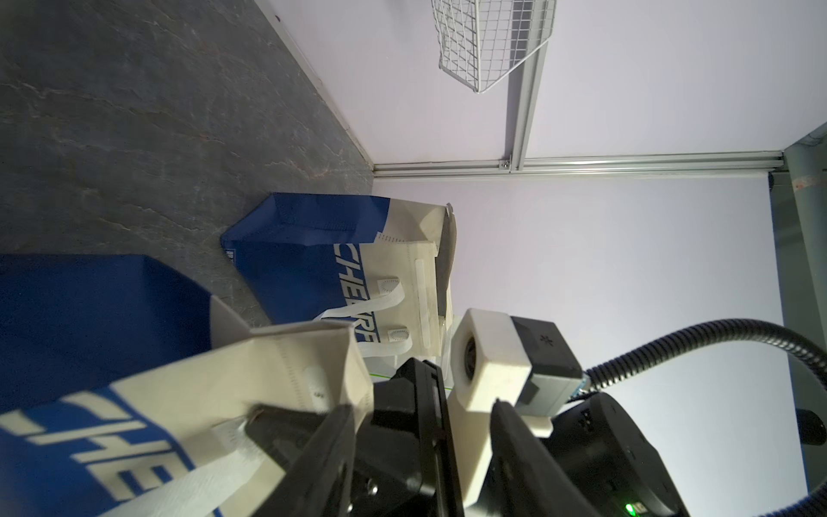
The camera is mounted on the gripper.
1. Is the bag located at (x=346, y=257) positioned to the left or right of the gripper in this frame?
left
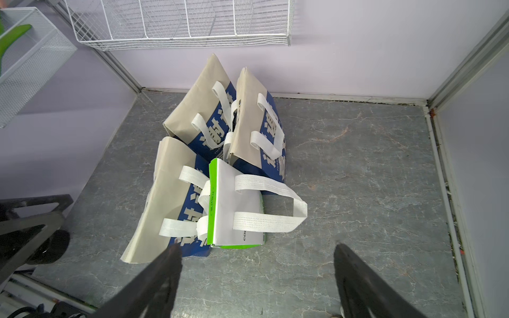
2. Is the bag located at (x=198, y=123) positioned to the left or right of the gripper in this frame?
left
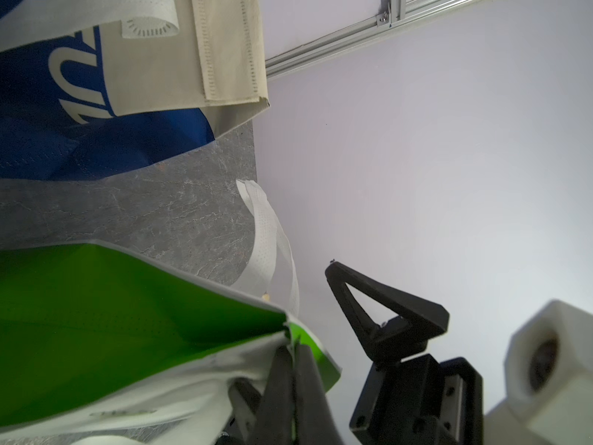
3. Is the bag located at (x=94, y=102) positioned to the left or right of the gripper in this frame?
left
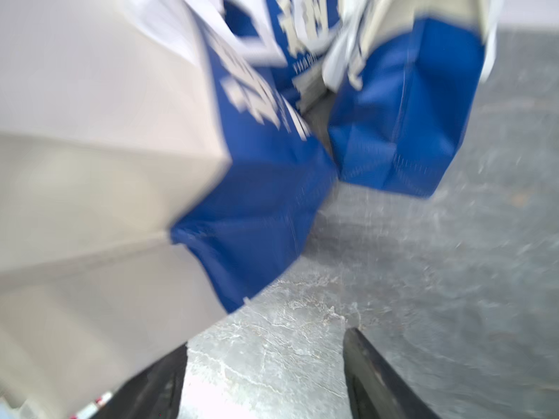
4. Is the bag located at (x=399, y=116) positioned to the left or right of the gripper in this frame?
right
